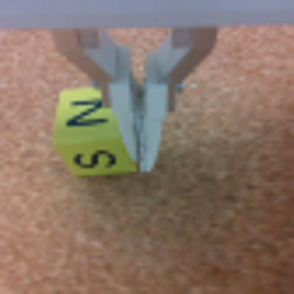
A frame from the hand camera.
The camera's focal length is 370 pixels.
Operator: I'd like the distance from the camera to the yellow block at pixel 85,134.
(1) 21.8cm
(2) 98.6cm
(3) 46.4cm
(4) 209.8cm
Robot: 1
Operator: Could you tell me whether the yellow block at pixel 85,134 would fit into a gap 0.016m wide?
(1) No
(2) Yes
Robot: 1
